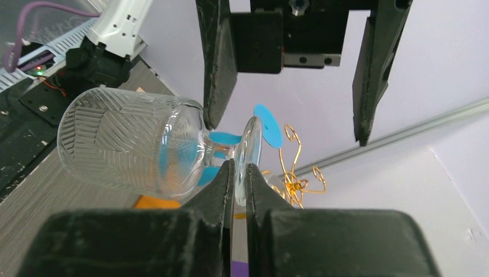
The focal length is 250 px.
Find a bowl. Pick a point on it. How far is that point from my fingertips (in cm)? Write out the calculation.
Where the fingertips would meet: at (240, 167), depth: about 14.9 cm
Bowl: at (127, 145), depth: about 13.8 cm
Forward = object depth - fingertip depth = 13.8 - 14.9 = -1.1 cm
Right of the fingertips: about -6.3 cm
Down from the fingertips: about -1.4 cm
Distance = sqrt(forward^2 + right^2 + down^2) = sqrt((-1.1)^2 + (-6.3)^2 + (-1.4)^2) = 6.5 cm
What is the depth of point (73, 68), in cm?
42.5
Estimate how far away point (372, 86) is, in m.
0.139
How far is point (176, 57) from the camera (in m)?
0.777
